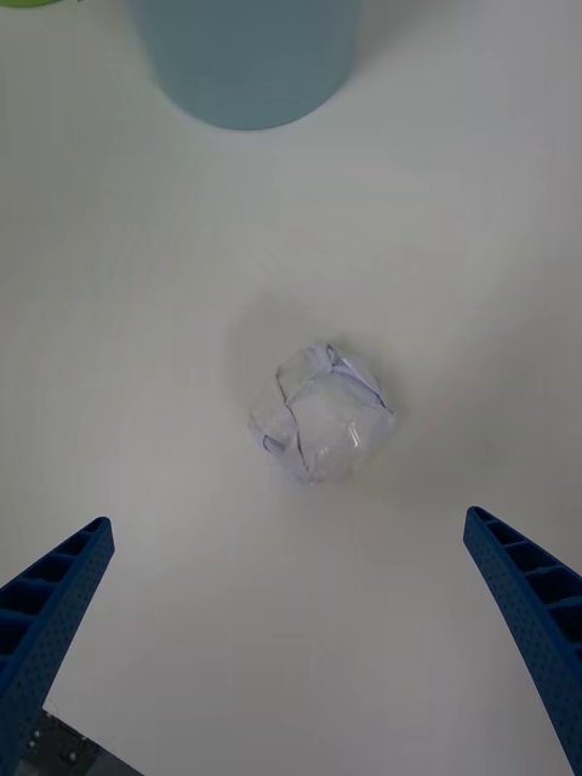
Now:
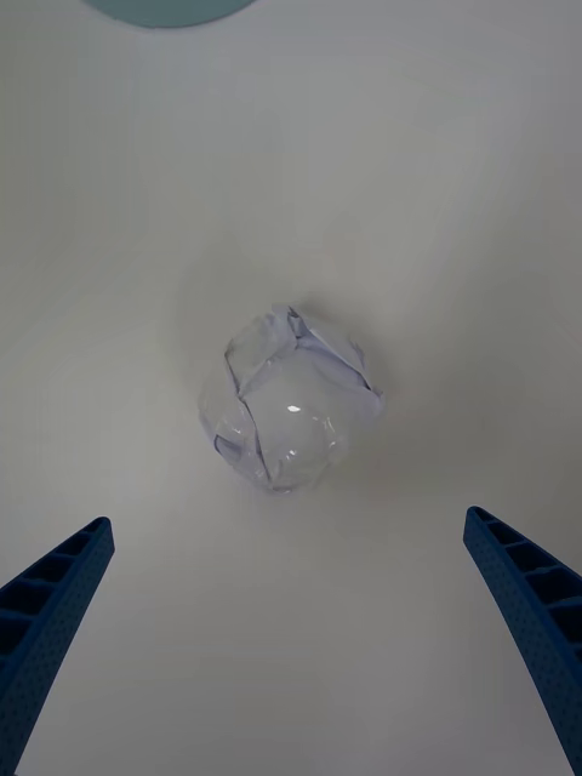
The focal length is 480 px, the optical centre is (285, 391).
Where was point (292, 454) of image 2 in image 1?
[325, 450]
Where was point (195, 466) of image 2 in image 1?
[240, 466]
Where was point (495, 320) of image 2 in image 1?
[489, 363]
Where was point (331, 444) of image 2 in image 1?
[355, 445]
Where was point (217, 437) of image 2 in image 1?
[266, 437]
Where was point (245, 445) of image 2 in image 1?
[288, 443]
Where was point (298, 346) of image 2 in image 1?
[333, 371]
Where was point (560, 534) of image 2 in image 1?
[539, 542]
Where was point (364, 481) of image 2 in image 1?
[377, 488]
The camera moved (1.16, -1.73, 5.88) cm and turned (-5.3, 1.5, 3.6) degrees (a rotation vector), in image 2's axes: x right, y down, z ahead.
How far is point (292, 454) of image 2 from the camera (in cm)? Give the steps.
Same point in image 1: (325, 450)
Lens distortion: small
With the camera's turn undone = (325, 450) rotated by (5.3, -1.5, -3.6) degrees = (314, 403)
Shift in y = 403 - 454 = -51 px
Pixels from centre = 403 - 391 = 12 px
Depth = (focal length × move down - pixels from centre × move ahead) / shift = (480 × (-1.73) - 12 × 5.88) / (-51) = (-830.4 - 70.56) / (-51) = -900.96 / (-51) = 17.7 cm
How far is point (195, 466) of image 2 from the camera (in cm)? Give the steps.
Same point in image 1: (240, 466)
Lens distortion: small
With the camera's turn undone = (240, 466) rotated by (5.3, -1.5, -3.6) degrees = (231, 424)
Shift in y = 424 - 466 = -42 px
Pixels from centre = 424 - 391 = 33 px
Depth = (focal length × move down - pixels from centre × move ahead) / shift = (480 × (-1.73) - 33 × 5.88) / (-42) = (-830.4 - 194.04) / (-42) = -1024.44 / (-42) = 24.4 cm
